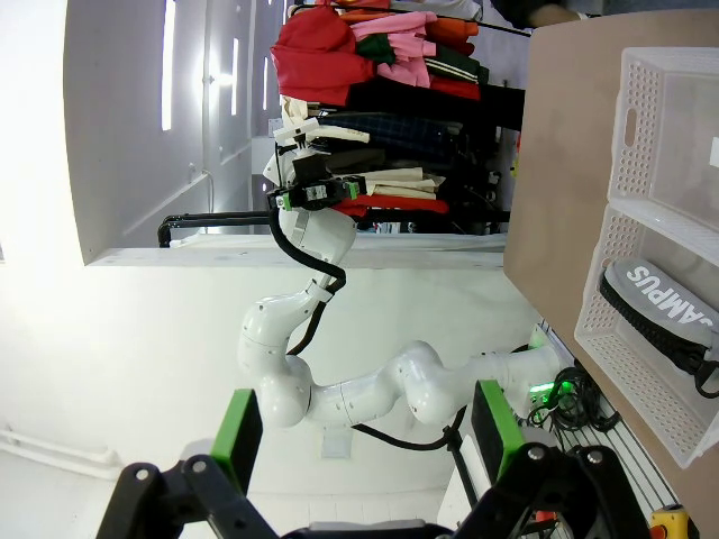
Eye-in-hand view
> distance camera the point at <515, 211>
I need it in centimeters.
About 90.9 centimeters.
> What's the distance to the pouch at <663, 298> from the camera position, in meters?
About 0.406 meters.
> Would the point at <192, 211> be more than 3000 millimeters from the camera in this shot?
Yep.
